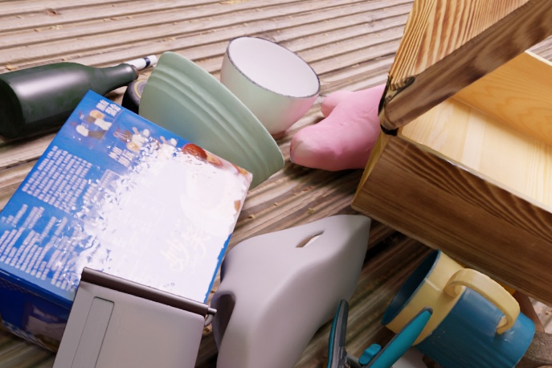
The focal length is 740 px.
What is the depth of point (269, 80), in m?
0.809
